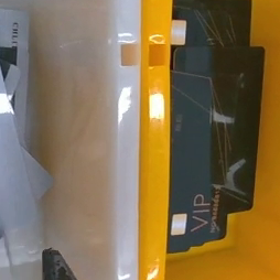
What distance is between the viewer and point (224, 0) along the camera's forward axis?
0.809 ft

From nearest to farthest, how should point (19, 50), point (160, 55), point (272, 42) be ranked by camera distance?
point (160, 55), point (19, 50), point (272, 42)

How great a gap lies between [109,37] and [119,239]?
0.070m

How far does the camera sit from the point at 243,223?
28.8 centimetres

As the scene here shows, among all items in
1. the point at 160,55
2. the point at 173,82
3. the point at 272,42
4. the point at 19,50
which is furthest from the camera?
the point at 272,42

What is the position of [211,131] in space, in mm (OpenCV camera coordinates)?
(33, -4, 248)

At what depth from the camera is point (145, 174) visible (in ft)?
0.555

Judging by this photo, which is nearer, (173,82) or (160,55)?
(160,55)

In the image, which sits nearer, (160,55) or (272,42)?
(160,55)

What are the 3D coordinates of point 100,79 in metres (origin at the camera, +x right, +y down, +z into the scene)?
(-0.014, -0.020, 0.164)

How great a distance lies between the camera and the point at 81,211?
19.1 centimetres

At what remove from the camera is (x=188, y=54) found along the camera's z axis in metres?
0.235

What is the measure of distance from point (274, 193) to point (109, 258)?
0.409ft

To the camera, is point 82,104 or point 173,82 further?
point 173,82

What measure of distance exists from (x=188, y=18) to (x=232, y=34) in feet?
0.091

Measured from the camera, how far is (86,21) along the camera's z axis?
16.7 cm

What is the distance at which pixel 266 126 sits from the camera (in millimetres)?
266

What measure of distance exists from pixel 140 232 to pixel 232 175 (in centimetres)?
9.9

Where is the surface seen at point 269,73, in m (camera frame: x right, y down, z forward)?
(0.063, -0.033, 0.260)

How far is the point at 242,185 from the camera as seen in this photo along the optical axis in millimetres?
265

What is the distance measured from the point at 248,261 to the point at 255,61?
0.112m

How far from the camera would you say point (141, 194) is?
171 millimetres

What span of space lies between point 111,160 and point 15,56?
0.242ft
